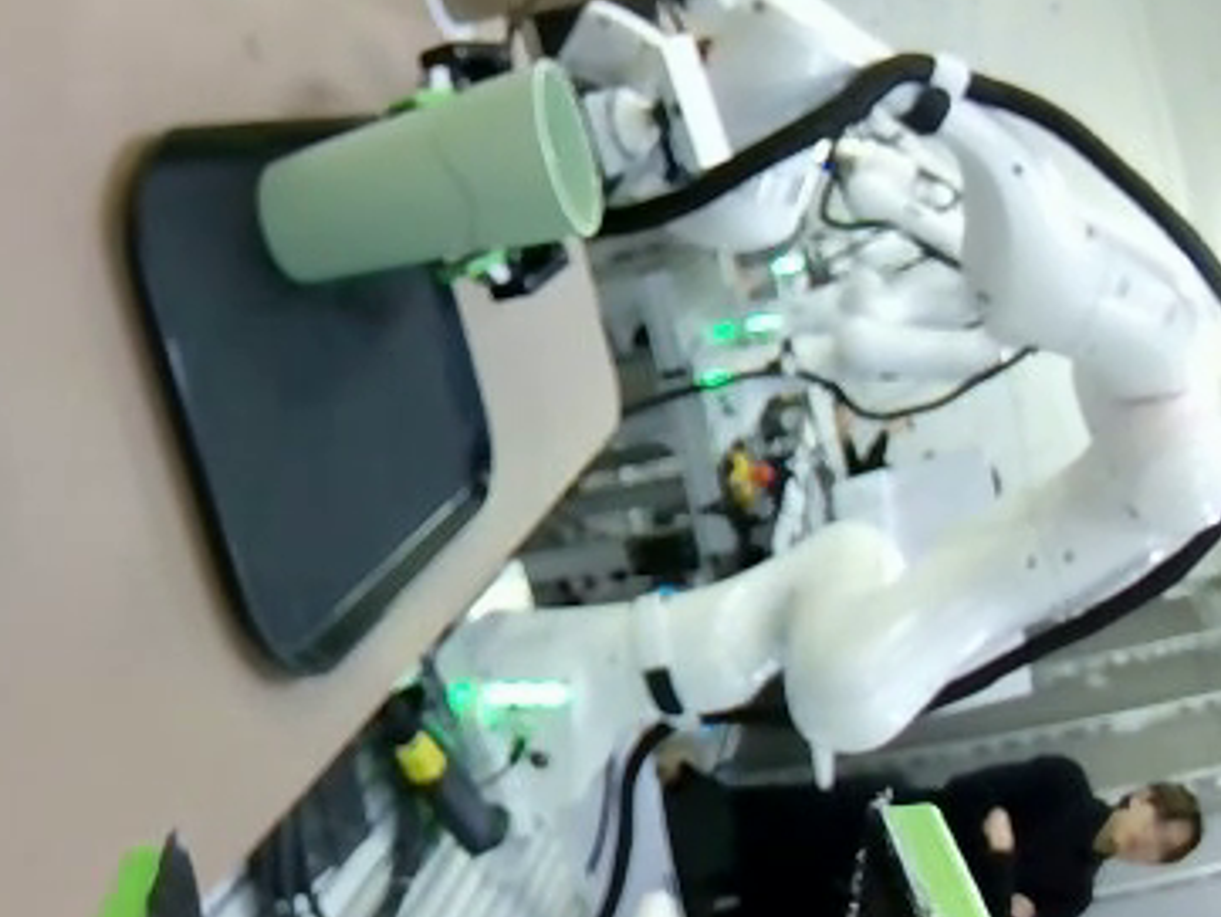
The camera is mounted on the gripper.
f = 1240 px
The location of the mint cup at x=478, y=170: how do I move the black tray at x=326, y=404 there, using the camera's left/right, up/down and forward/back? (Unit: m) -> right: 0.078, up: 0.107, back: 0.088
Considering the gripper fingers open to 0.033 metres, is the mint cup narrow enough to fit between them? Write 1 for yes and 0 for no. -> 0
